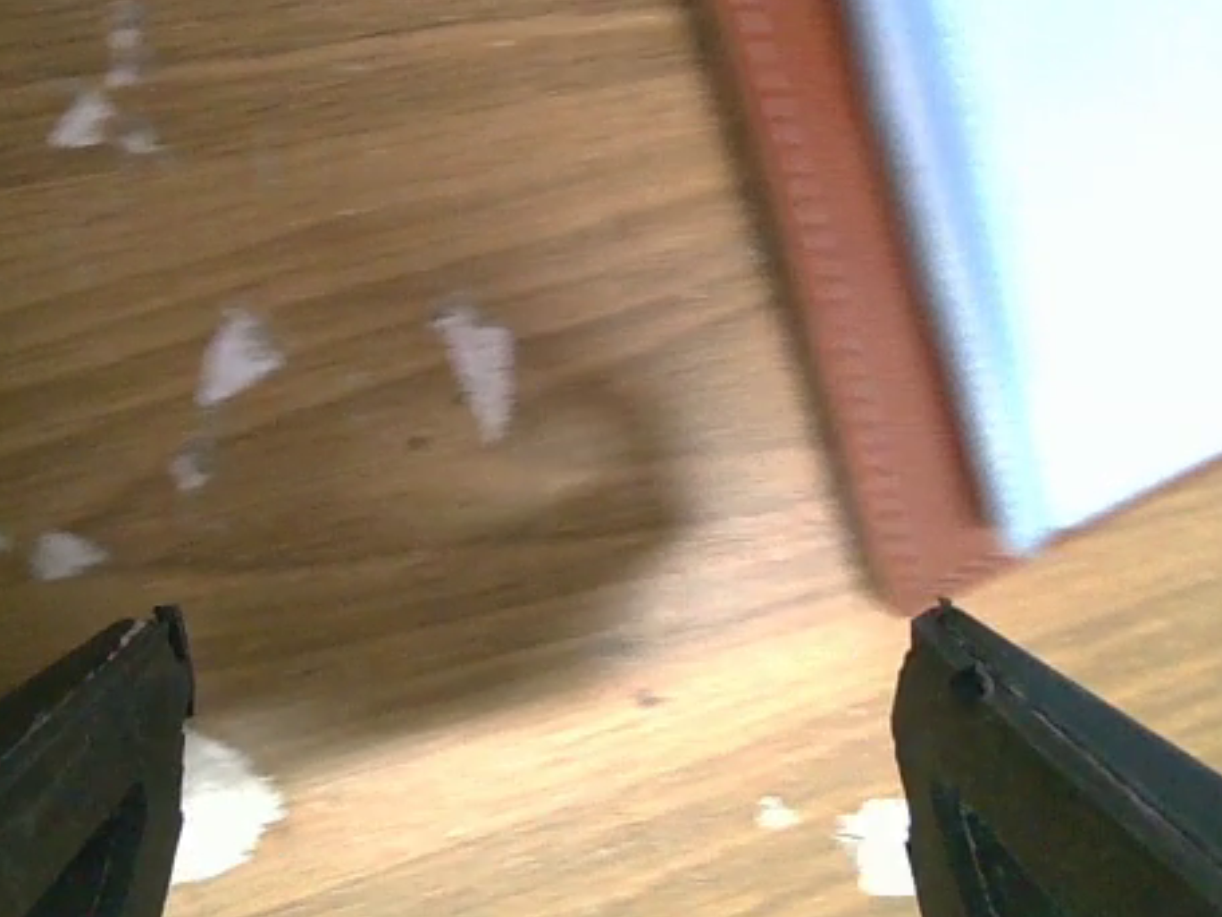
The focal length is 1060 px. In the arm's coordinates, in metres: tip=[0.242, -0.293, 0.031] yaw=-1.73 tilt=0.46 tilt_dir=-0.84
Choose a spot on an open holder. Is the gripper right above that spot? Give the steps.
Open holder: at (818, 189)
Spot straight below the gripper: (488, 610)
Offset right in the picture ≈ 0.035 m
Offset up in the picture ≈ 0.044 m
Picture right, in the arm's axes = (cos(yaw), sin(yaw)) = (cos(-1.73), sin(-1.73)) = (-0.159, -0.987)
Picture up, in the arm's axes = (-sin(yaw), cos(yaw)) = (0.987, -0.159)
Move = offset right · picture right + offset up · picture up = 0.035 · (-0.159, -0.987) + 0.044 · (0.987, -0.159) = (0.038, -0.042) m
Target = tip + move = (0.242, -0.293) + (0.038, -0.042) = (0.280, -0.335) m
Length of the move = √(0.038² + (-0.042)²) = 0.057 m
Lined up (within 0.02 m)? 0.057 ≥ 0.02, so no
